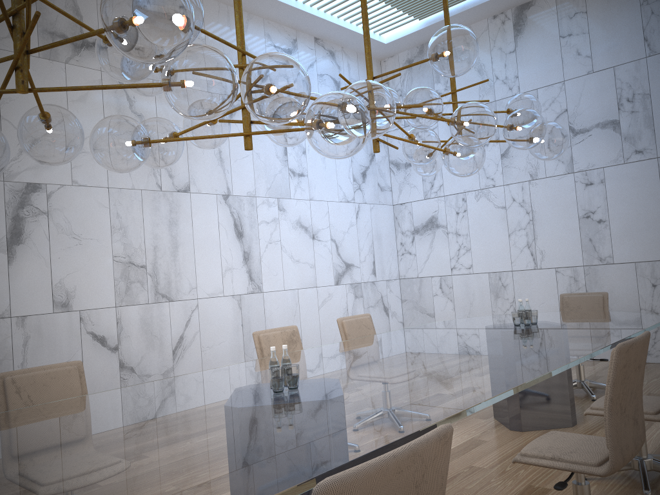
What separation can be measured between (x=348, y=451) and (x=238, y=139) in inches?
238

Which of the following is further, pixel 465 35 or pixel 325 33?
pixel 325 33

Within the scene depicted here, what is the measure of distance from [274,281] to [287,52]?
3.29 meters

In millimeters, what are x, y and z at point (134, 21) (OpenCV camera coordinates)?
(-573, -662, 1674)

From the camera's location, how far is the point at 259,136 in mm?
7603

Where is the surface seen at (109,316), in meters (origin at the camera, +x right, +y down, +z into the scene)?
(-2.27, 0.70, 5.87)

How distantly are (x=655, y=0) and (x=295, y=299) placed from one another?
230 inches

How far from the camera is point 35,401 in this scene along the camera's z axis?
3254 millimetres

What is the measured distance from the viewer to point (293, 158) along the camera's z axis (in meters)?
8.04

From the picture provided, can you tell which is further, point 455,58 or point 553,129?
point 553,129

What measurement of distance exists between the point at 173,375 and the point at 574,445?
15.2 feet

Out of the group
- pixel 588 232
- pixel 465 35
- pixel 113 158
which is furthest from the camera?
pixel 588 232

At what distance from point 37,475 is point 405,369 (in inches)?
75.4

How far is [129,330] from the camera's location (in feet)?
19.7

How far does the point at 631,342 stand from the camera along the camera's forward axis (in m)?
2.50

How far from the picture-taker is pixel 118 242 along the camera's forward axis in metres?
6.01

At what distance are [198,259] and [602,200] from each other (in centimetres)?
517

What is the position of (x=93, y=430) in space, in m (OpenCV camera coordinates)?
(-0.96, 0.75, 2.33)

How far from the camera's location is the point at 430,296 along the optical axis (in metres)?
9.19

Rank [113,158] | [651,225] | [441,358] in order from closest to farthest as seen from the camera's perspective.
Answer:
[113,158], [441,358], [651,225]

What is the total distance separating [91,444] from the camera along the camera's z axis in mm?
2110

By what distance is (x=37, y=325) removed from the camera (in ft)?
17.5

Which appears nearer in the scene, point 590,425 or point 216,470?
point 216,470
